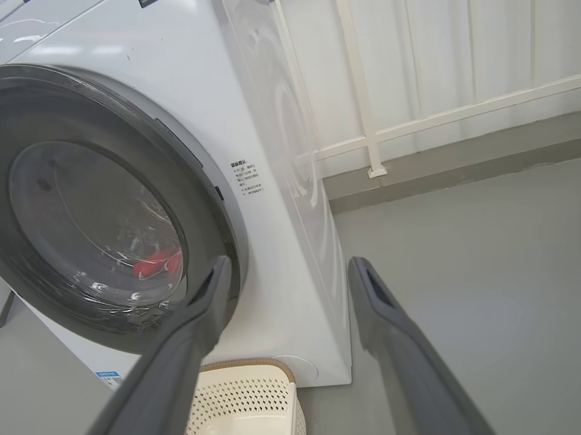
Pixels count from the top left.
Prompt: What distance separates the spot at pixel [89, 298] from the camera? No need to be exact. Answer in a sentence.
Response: The depth is 529 millimetres.

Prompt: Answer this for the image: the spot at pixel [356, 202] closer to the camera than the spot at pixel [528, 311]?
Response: nope

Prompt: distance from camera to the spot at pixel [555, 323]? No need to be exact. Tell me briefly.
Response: Somewhere near 573 millimetres.

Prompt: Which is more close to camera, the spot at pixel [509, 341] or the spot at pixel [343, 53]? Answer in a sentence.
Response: The spot at pixel [509, 341] is in front.

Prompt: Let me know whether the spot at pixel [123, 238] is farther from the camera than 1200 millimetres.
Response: nope

